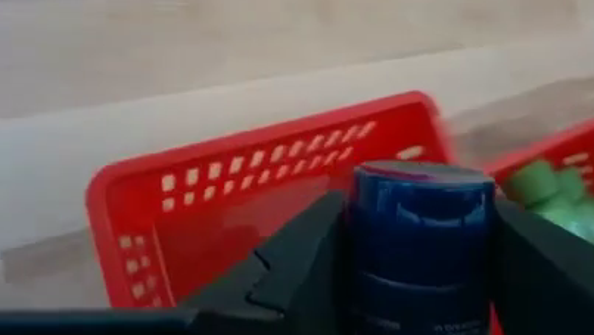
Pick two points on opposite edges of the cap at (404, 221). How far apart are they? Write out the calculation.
Real span ~ 2.7 cm
Opposite edges: (347, 215), (488, 231)
Apparent span = sqrt((488 - 347)**2 + (231 - 215)**2) = 142 px
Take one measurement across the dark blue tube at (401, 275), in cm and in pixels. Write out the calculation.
Real span ~ 2.5 cm
Opposite edges: (351, 275), (487, 275)
Apparent span = 487 - 351 = 136 px
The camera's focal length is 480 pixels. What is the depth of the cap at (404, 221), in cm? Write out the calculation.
Distance = focal length * real span / apparent span = 480 * 2.7 / 142 = 9.1 cm
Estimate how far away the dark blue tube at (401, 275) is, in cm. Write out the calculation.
Distance = focal length * real span / apparent span = 480 * 2.5 / 136 = 8.8 cm
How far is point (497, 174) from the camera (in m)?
0.187
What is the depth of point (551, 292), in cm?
7.1
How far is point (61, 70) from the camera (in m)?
0.178
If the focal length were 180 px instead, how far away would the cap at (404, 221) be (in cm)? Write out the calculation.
Distance = focal length * real span / apparent span = 180 * 2.7 / 142 = 3.4 cm
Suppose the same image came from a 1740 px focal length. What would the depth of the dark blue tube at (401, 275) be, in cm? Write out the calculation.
Distance = focal length * real span / apparent span = 1740 * 2.5 / 136 = 32.0 cm
